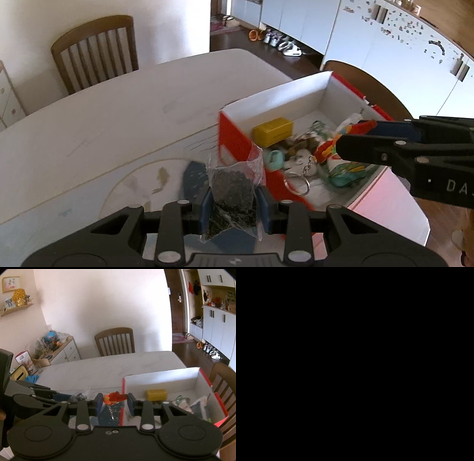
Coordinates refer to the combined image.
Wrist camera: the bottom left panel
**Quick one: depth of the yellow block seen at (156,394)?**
about 344 millimeters

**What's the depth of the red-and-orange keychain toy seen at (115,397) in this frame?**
about 135 millimeters

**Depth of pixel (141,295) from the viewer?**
about 1003 millimeters

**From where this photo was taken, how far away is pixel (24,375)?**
about 697 millimeters

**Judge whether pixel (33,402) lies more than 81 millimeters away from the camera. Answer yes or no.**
yes

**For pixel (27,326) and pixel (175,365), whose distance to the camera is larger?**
pixel (27,326)

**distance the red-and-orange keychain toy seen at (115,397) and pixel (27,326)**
about 1379 millimeters

